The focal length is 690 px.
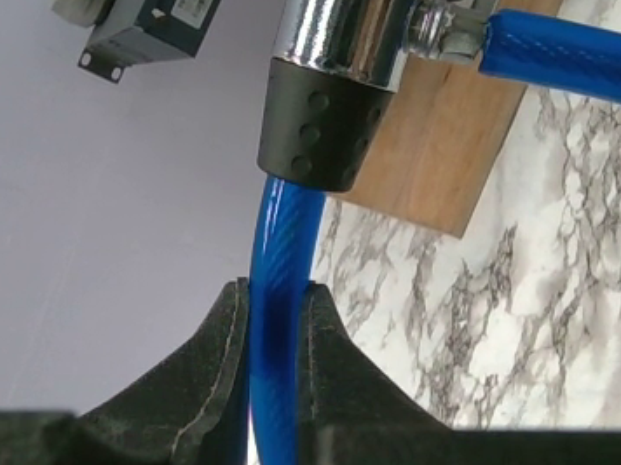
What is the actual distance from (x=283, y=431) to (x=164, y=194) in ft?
2.089

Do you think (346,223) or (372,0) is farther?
(346,223)

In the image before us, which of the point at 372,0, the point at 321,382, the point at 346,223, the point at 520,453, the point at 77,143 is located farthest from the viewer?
the point at 346,223

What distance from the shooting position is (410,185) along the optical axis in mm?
659

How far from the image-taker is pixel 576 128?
1.760ft

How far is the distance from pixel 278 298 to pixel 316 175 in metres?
0.026

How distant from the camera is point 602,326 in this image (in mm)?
462

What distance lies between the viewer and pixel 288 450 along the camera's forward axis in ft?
0.450

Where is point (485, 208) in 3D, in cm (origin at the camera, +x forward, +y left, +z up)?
(58.5, -15.0, 2.1)

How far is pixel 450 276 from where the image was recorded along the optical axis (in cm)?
59.1

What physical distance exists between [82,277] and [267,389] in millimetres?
621

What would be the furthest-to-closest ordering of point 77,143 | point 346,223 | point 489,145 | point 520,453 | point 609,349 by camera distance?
point 346,223 > point 77,143 > point 489,145 > point 609,349 > point 520,453

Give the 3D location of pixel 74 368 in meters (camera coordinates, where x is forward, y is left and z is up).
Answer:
(0.720, 0.248, -0.143)

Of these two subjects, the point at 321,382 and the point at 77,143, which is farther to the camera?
the point at 77,143

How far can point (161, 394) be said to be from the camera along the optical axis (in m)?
0.086

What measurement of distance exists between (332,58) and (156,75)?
648 millimetres

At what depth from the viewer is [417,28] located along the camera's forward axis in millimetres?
122

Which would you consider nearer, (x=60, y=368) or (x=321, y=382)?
(x=321, y=382)

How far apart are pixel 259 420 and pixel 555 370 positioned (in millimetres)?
391

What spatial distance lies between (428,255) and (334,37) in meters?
0.518

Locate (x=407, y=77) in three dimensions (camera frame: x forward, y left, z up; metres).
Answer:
(0.723, -0.103, 0.165)

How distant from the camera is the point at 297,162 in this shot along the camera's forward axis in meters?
0.126

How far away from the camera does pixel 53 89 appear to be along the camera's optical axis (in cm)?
67.8
